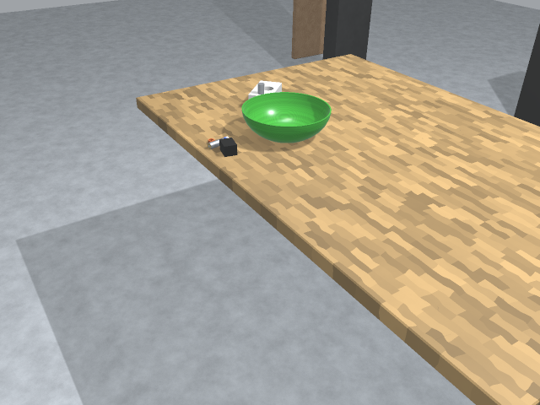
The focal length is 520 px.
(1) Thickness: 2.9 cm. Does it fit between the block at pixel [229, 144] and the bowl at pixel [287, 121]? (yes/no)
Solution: Yes
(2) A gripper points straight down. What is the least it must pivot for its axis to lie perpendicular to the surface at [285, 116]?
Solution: 37°
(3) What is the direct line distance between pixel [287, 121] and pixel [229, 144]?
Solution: 20.1 cm
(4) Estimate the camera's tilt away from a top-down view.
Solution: 58°
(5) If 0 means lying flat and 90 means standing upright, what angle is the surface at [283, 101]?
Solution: 66°
